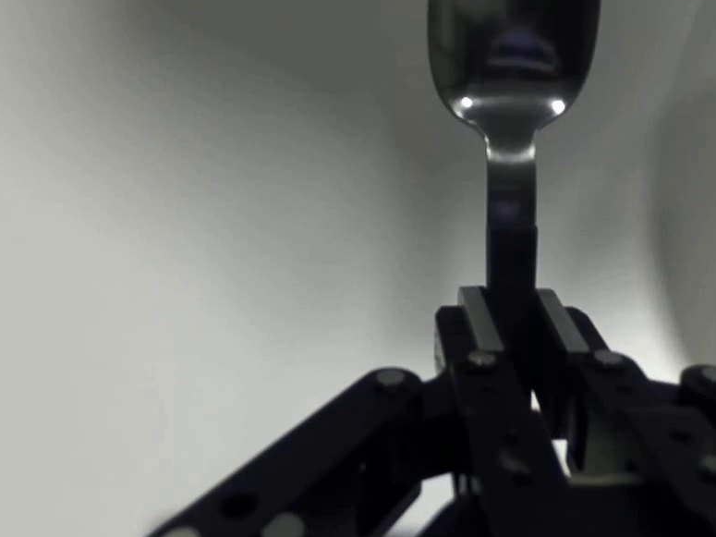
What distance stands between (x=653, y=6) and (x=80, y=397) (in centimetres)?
26.5

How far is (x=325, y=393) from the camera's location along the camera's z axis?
0.26 m

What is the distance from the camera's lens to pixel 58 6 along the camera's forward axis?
0.23 meters

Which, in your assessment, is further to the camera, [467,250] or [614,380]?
[467,250]

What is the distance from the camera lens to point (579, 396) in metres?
0.12

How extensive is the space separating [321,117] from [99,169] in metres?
0.09

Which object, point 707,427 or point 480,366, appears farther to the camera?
point 480,366

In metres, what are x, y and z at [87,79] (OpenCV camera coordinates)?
(-0.098, -0.069, 0.233)

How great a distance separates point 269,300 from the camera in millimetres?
249

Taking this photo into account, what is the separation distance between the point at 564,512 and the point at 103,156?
21.4cm

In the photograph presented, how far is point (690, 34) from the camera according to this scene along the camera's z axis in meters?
0.20

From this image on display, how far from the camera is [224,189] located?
23.8 centimetres

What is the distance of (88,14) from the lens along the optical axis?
8.90 inches

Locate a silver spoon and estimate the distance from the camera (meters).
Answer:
[511, 46], 0.148 meters

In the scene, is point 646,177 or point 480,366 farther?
point 646,177

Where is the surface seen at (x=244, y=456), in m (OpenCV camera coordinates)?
(-0.048, 0.079, 0.271)

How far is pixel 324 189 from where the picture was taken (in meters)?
0.23
